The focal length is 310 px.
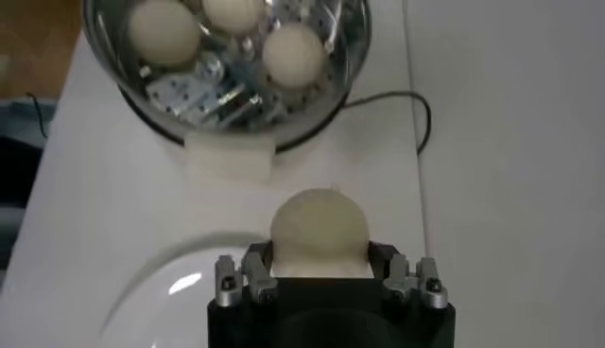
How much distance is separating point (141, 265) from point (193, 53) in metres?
0.295

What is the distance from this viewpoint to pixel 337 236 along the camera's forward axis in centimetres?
22.2

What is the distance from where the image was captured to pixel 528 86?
2.102ft

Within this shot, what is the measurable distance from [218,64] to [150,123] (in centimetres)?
11.2

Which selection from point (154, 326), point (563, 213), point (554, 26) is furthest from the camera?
point (554, 26)

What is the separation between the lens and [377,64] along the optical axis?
601 millimetres

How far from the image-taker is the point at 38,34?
4.252 feet

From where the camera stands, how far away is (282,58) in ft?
1.162

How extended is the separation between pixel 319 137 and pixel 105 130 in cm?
34.2

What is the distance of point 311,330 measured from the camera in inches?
4.93

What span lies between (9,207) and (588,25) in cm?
154.8

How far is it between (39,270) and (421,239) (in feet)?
1.817

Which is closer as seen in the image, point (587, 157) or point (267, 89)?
point (267, 89)

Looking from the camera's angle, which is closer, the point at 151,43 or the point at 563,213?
the point at 151,43

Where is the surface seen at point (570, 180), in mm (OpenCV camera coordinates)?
(505, 9, 586)

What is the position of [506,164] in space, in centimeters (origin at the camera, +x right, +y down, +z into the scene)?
(37.3, -2.1, 57.2)

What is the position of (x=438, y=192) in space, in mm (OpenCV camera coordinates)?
(227, 29, 529)

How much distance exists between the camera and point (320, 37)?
41.1cm

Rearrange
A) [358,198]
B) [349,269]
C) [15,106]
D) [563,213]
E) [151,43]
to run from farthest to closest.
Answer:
[15,106] > [563,213] > [358,198] > [151,43] > [349,269]

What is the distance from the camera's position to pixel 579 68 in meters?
0.680

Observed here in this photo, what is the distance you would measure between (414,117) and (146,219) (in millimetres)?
482

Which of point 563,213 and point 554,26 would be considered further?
point 554,26

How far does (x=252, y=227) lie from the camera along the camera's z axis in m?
0.471
